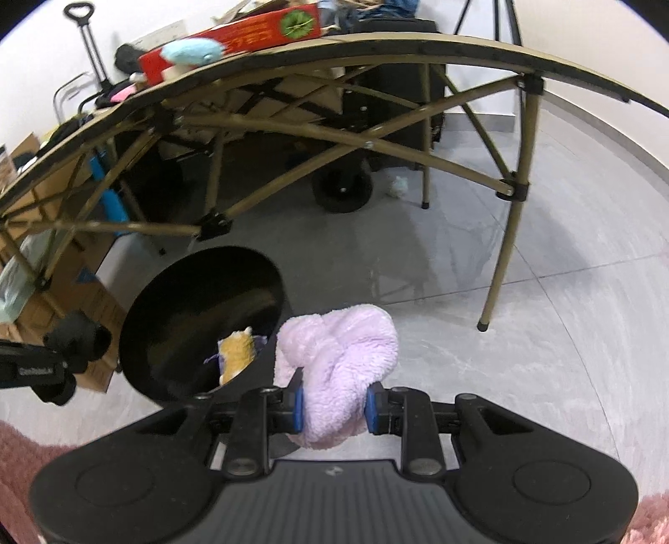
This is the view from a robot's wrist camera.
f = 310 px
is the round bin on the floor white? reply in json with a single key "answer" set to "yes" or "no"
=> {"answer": "no"}
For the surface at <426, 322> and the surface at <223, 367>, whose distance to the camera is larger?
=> surface at <426, 322>
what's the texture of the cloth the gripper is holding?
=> soft and fluffy
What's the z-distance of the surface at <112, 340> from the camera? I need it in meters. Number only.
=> 0.612
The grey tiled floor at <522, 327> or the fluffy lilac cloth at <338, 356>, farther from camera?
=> grey tiled floor
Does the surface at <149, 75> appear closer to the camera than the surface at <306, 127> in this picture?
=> no
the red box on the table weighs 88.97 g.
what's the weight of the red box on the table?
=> 88.97 g
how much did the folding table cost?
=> can't tell from the photo
